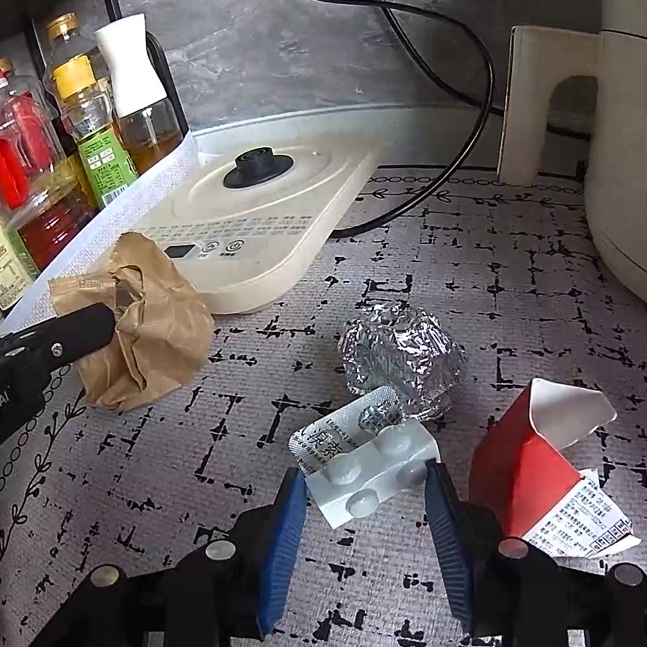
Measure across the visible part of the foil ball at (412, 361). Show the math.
Physical span ≈ 4.5 cm
Edge pixels: (343, 333), (460, 381)
Span in the image = sqrt((460 - 343)^2 + (381 - 333)^2) = 126 px
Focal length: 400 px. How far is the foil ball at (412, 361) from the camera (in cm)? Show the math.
Depth = focal length * physical span / span in the image = 400 * 4.5 / 126 = 14.3 cm
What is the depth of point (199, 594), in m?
0.06
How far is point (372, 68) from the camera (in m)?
0.28
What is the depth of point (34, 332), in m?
0.11
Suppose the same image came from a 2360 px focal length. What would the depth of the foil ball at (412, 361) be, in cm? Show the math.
Depth = focal length * physical span / span in the image = 2360 * 4.5 / 126 = 84.3 cm
